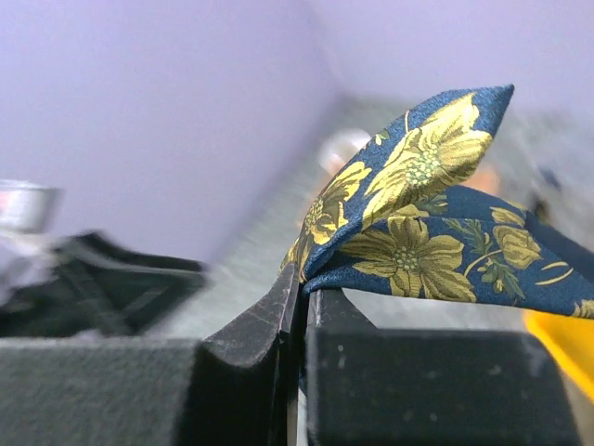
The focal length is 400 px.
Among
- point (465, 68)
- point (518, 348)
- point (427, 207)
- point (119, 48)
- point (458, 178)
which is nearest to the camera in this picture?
point (518, 348)

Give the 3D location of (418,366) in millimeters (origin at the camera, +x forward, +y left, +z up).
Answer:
(31, -10, -11)

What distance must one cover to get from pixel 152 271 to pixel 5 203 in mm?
126

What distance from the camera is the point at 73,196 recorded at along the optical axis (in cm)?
66.6

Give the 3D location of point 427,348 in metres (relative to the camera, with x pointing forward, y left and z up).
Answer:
(0.032, -0.011, -0.010)

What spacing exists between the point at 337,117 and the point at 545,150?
1.609 ft

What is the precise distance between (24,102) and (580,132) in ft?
2.67

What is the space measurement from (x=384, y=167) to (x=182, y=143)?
0.71m

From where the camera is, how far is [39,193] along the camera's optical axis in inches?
13.70

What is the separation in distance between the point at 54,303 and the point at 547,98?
2.476ft

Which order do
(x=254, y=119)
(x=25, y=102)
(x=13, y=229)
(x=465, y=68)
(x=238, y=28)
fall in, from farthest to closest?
(x=254, y=119) → (x=238, y=28) → (x=465, y=68) → (x=25, y=102) → (x=13, y=229)

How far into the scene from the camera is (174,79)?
72.8cm

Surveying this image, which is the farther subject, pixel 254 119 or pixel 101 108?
pixel 254 119

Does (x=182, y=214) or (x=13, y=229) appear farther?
(x=182, y=214)

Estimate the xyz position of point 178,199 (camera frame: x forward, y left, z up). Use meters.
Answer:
(0.791, 0.225, 0.046)

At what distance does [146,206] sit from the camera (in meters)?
0.75

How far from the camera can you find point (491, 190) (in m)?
0.59

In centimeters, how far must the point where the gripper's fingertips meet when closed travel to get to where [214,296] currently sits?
68.5

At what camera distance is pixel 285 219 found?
83.5 centimetres

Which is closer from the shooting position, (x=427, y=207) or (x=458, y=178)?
(x=458, y=178)

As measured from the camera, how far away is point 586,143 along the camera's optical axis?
559 millimetres

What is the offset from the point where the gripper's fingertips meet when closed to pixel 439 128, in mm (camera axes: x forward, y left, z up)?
(-46, -32, 43)

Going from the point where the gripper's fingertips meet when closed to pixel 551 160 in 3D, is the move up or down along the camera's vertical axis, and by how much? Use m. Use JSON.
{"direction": "up", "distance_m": 0.112}

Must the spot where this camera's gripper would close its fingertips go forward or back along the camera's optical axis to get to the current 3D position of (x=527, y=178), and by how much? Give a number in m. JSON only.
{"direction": "forward", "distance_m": 0.467}

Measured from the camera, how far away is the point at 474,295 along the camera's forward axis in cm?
11.5

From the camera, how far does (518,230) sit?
0.437ft

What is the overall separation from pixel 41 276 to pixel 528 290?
0.36 meters
